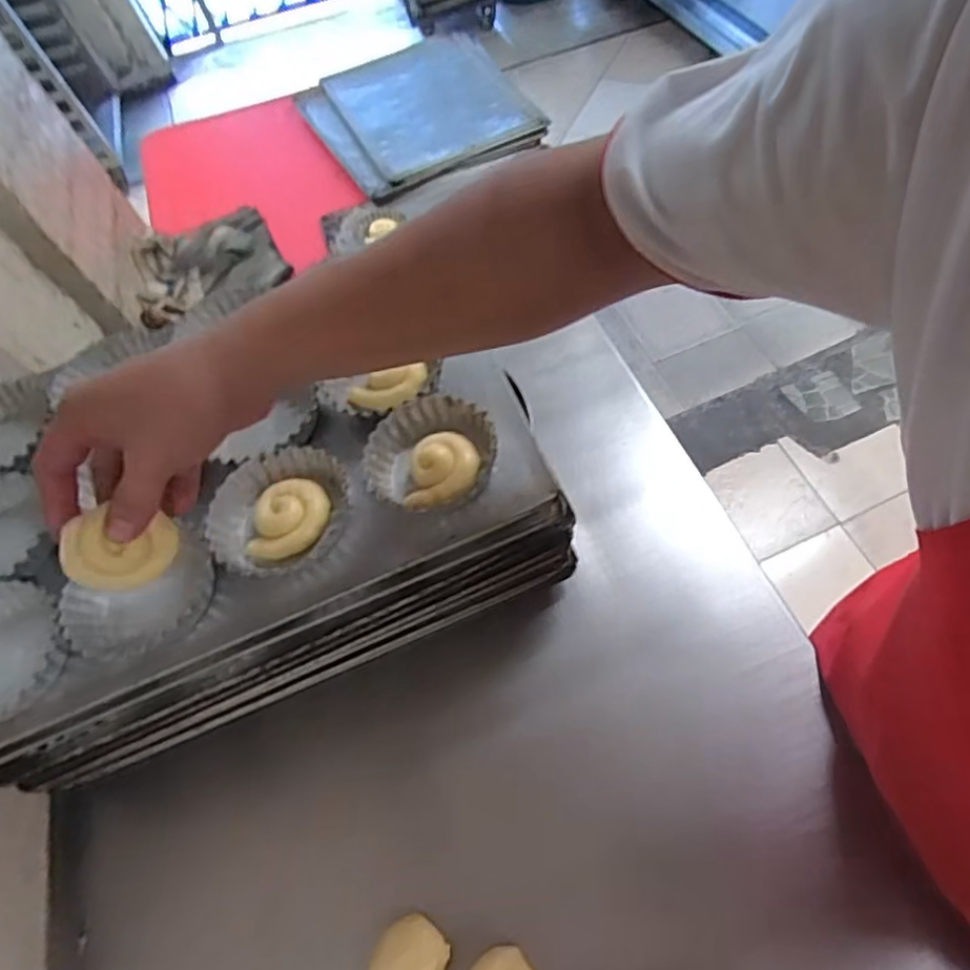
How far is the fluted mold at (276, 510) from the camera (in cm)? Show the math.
Endpoints: (203, 520), (347, 520)
Real size ≈ 10.5 cm
Size in the image = 347 - 203 = 144 px
Focal length ≈ 650 px
Distance = focal length * real size / size in the image = 650 * 10.5 / 144 = 47.4 cm
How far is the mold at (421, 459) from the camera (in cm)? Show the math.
Endpoints: (363, 451), (496, 451)
Real size ≈ 9.9 cm
Size in the image = 496 - 363 = 133 px
Distance = focal length * real size / size in the image = 650 * 9.9 / 133 = 48.4 cm
